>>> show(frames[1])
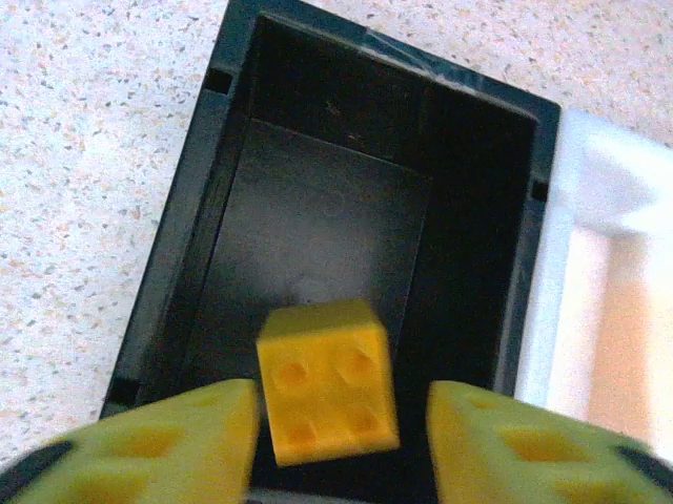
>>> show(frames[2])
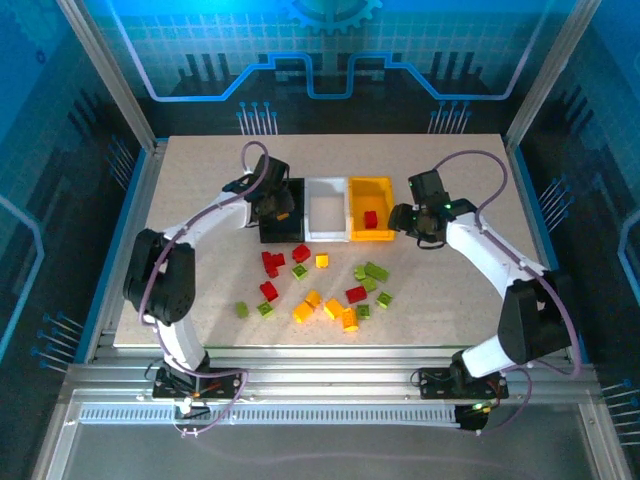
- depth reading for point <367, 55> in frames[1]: 5.2 in.
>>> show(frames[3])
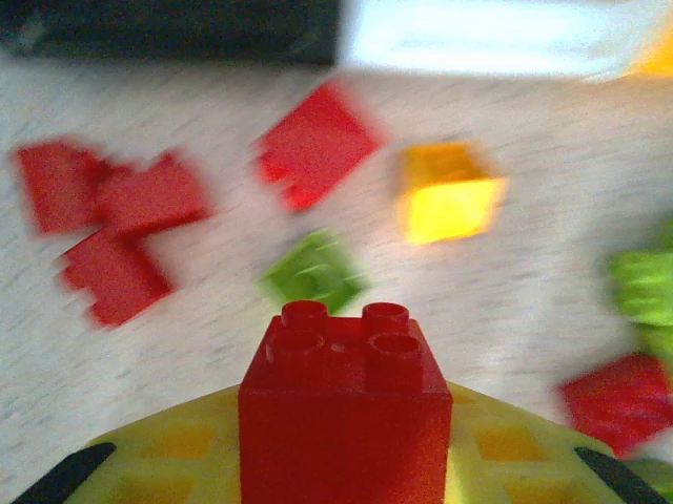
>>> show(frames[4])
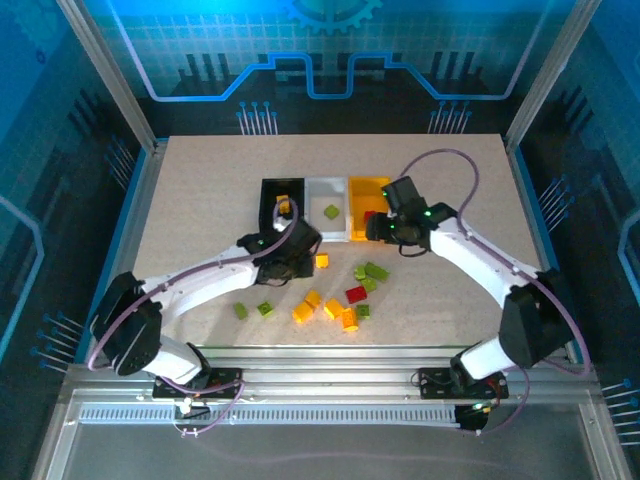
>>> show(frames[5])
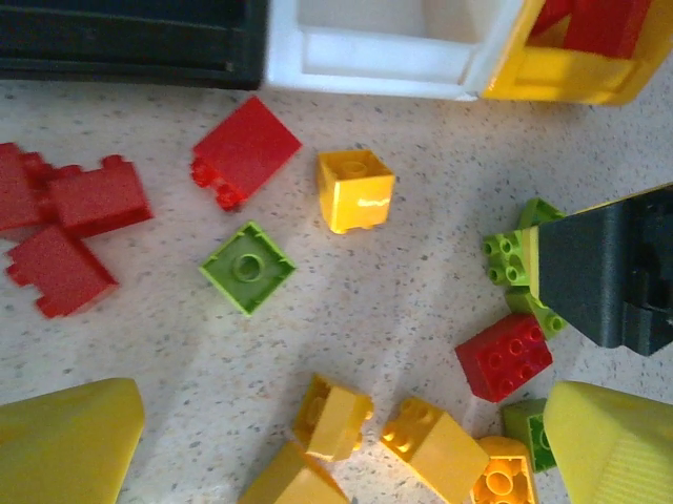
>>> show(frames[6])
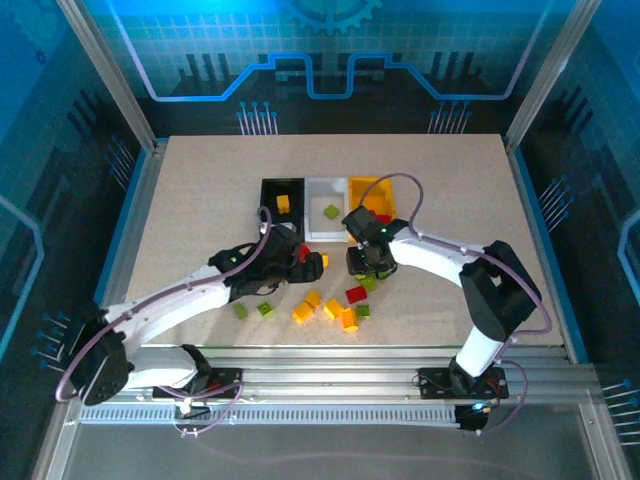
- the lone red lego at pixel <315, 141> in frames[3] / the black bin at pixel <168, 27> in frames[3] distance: 2.5 in.
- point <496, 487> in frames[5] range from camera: 8.5 in.
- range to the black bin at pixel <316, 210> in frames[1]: 7.9 in.
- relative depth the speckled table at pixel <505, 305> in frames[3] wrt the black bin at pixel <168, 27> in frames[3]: 2.3 in.
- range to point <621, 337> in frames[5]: 6.3 in.
